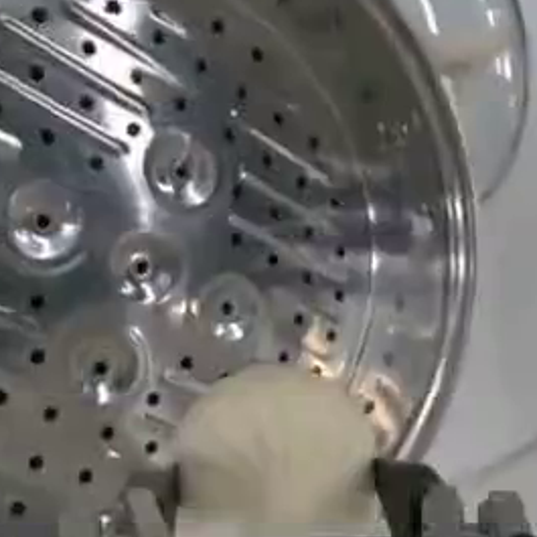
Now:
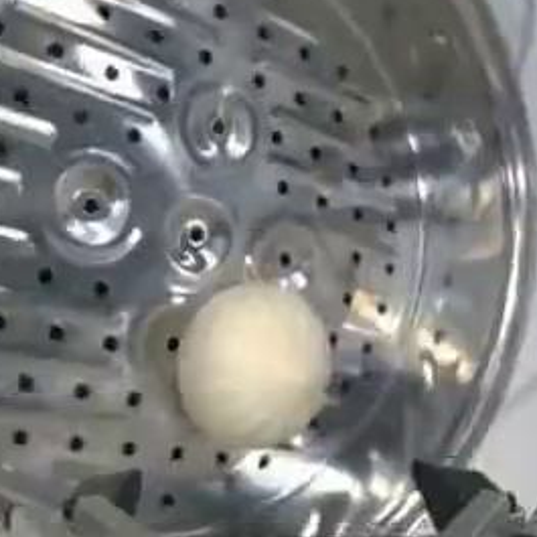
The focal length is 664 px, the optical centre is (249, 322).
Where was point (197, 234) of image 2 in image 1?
[142, 266]
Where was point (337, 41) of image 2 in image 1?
[312, 113]
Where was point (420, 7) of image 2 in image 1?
[389, 94]
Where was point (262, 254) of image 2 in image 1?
[204, 298]
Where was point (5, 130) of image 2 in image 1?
out of view
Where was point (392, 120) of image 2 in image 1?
[354, 195]
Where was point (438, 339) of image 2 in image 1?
[368, 411]
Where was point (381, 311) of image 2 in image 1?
[317, 373]
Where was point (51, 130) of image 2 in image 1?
[17, 144]
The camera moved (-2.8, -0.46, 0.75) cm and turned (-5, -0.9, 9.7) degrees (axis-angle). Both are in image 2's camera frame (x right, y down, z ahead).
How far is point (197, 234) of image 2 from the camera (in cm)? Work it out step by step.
Match in image 1: (142, 266)
Lens distortion: small
Corrected for the turn = (142, 266) rotated by (5, 0.9, -9.7) degrees = (139, 226)
Disparity in x = 139 − 197 = -58 px
Pixels from centre = 139 − 249 = -110 px
Depth = (focal length × move right − pixels from centre × move ahead) / disparity = (664 × (-2.8) − (-110) × 0.75) / (-58) = (-1859.2 − (-82.5)) / (-58) = -1776.7 / (-58) = 30.6 cm
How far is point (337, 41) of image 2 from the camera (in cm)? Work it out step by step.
Match in image 1: (312, 113)
Lens distortion: small
Corrected for the turn = (312, 113) rotated by (5, 0.9, -9.7) degrees = (282, 38)
Disparity in x = 282 − 337 = -55 px
Pixels from centre = 282 − 249 = 33 px
Depth = (focal length × move right − pixels from centre × move ahead) / disparity = (664 × (-2.8) − 33 × 0.75) / (-55) = (-1859.2 − 24.75) / (-55) = -1883.95 / (-55) = 34.3 cm
